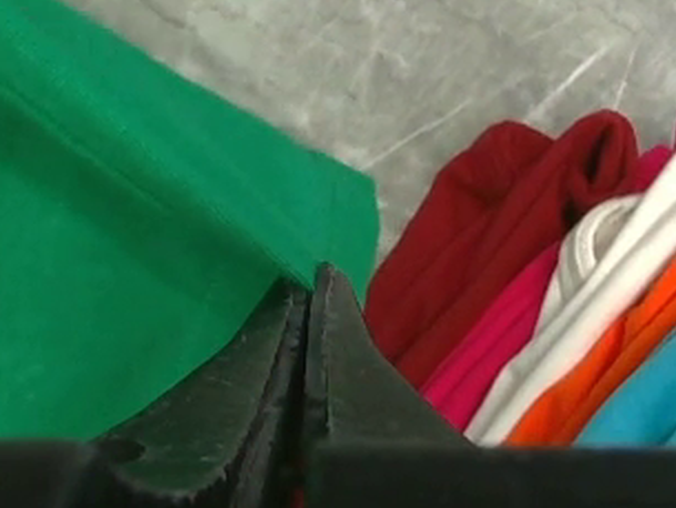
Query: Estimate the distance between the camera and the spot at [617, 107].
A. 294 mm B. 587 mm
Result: A
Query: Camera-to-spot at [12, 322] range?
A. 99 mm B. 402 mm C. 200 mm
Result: C
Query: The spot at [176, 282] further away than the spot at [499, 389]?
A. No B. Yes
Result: A
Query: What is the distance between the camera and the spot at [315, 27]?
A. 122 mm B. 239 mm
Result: B
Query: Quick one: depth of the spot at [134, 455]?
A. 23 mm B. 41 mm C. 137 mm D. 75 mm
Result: D
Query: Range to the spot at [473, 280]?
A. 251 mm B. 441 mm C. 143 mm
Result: A
